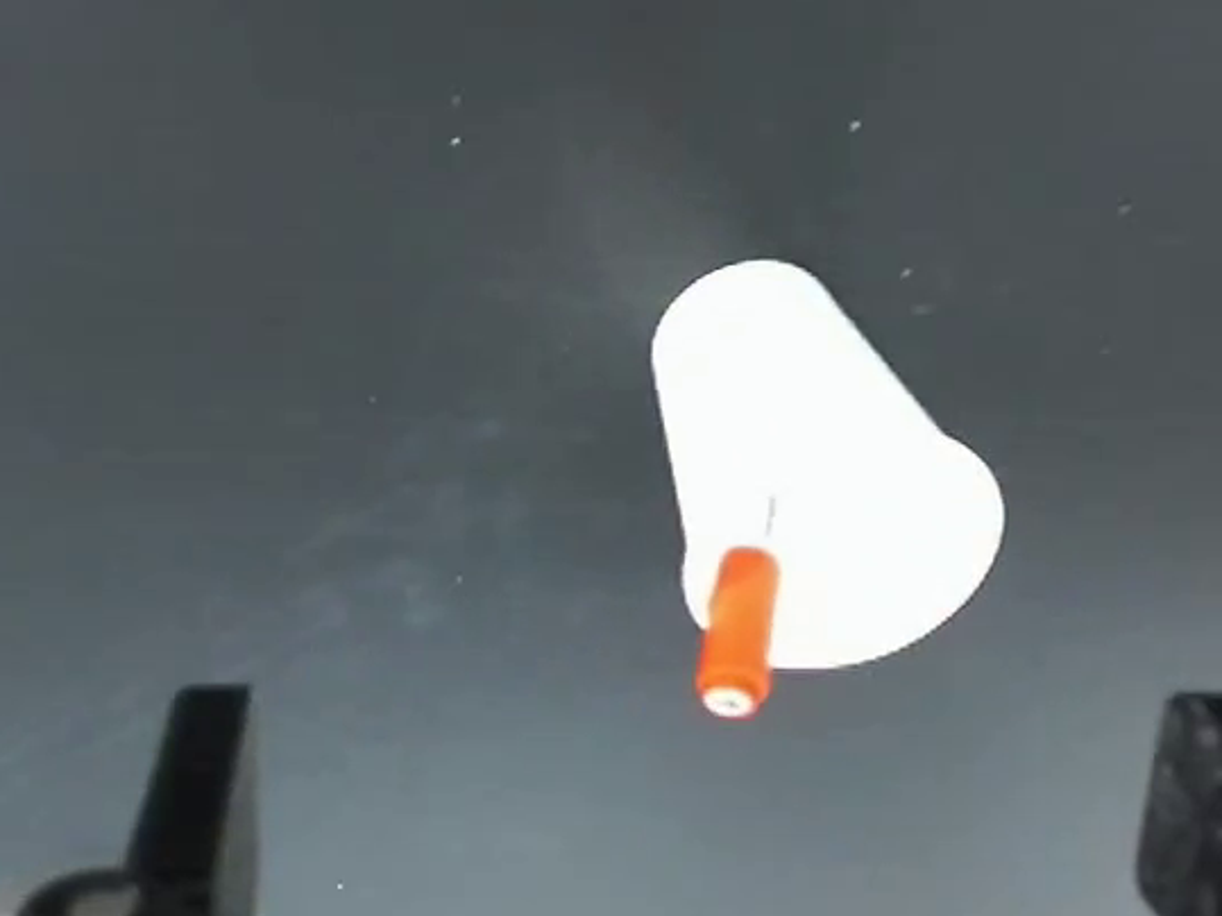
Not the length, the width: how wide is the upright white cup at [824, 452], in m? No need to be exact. 0.09 m.
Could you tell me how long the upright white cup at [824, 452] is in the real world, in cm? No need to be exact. 13 cm.
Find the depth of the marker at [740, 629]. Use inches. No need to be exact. 18 in.
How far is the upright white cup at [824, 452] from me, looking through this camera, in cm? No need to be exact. 47 cm.
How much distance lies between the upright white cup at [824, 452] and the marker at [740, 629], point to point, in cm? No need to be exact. 6 cm.
